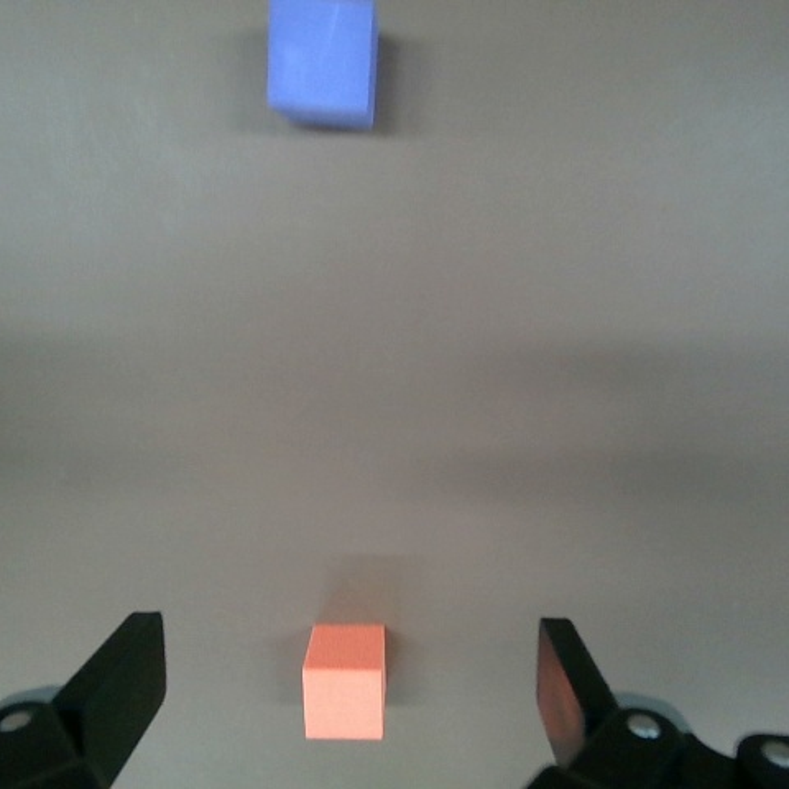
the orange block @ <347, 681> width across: 6.2 cm
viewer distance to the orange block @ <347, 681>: 48.1 cm
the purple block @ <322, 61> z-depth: 36.4 cm
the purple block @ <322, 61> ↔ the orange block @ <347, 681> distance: 42.6 cm
